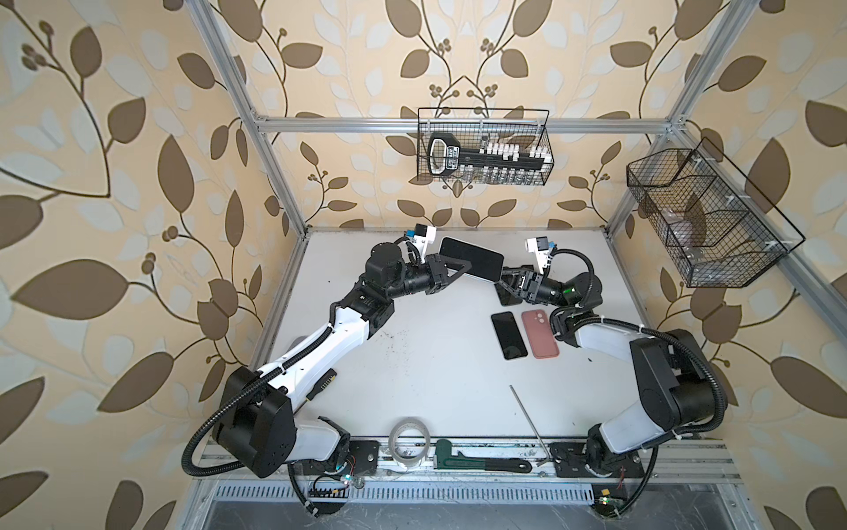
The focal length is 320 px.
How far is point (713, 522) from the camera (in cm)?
68.2
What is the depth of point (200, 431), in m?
0.381
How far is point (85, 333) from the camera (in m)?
0.509
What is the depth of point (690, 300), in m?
0.887
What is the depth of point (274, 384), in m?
0.433
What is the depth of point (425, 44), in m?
0.797
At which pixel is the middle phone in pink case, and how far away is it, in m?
(511, 344), 0.933 m
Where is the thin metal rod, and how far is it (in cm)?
(547, 455), 75.5 cm
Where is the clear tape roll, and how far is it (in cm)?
(410, 462), 73.0 cm
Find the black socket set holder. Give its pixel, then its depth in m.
(445, 157), 0.851 m
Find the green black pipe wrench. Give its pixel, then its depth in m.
(444, 459), 0.739 m
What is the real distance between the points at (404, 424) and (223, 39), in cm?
102.7
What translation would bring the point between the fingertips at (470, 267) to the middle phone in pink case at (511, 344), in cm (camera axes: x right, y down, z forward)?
14.3, 22.5, 22.6
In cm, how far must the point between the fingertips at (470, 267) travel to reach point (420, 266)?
11.4
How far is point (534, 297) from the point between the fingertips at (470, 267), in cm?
15.1
